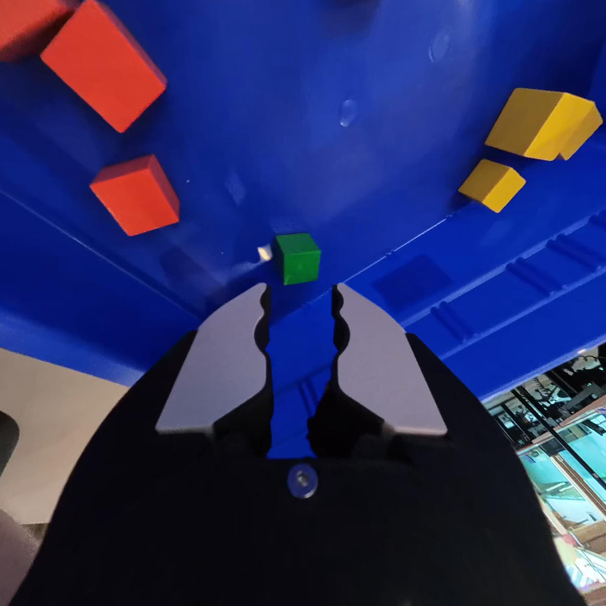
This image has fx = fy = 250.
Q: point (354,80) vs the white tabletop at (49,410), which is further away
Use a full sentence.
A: Comparing point (354,80) with the white tabletop at (49,410), the object at greater depth is the white tabletop at (49,410).
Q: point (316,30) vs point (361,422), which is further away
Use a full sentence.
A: Comparing point (316,30) with point (361,422), the object at greater depth is point (316,30).
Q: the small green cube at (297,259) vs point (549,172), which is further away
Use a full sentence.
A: Comparing the small green cube at (297,259) with point (549,172), the object at greater depth is point (549,172).
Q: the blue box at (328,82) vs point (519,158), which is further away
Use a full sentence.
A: Comparing the blue box at (328,82) with point (519,158), the object at greater depth is point (519,158).
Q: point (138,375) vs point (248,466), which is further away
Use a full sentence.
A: Comparing point (138,375) with point (248,466), the object at greater depth is point (138,375).
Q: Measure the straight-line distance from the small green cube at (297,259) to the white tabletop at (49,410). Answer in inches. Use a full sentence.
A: The estimated distance from the white tabletop at (49,410) to the small green cube at (297,259) is 8.3 in.
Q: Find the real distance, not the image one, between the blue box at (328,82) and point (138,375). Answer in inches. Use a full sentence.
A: The distance of the blue box at (328,82) from point (138,375) is about 5.8 in.
